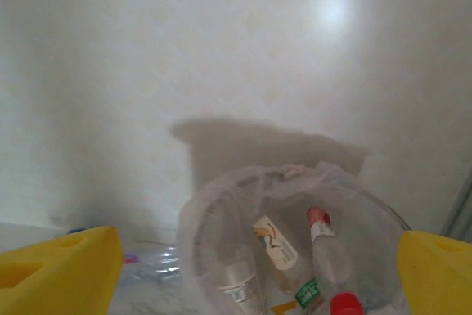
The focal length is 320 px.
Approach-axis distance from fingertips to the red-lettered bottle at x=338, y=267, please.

~175 millimeters

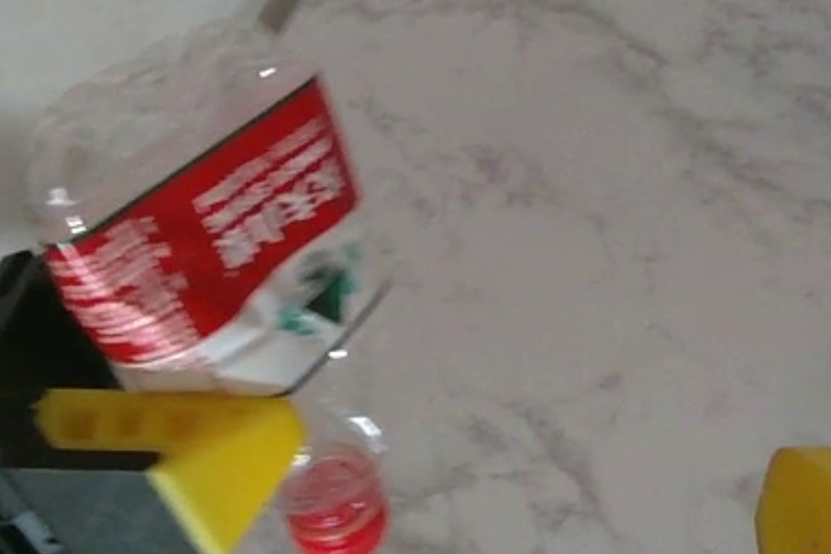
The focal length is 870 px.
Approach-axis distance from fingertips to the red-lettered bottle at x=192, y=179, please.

~104 millimeters

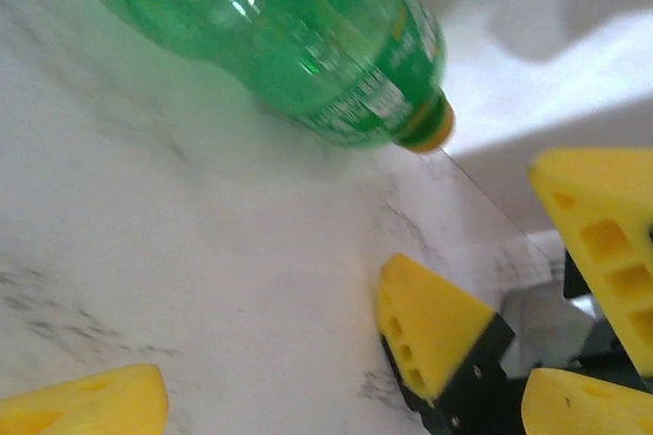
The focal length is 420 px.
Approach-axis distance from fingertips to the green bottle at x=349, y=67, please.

~67 millimeters

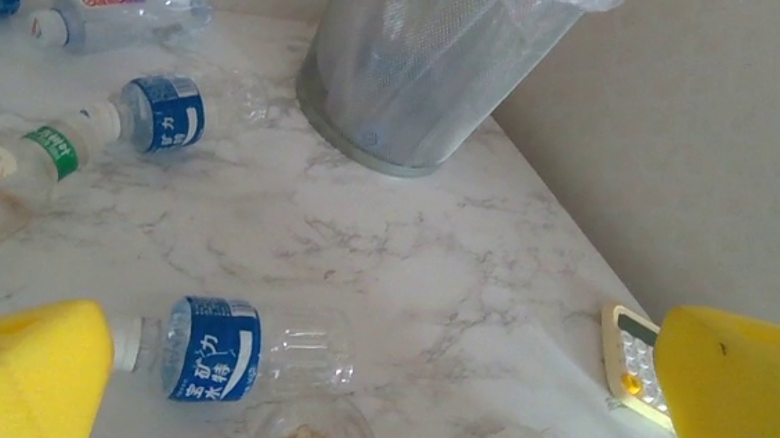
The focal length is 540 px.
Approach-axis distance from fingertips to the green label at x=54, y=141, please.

~267 millimeters

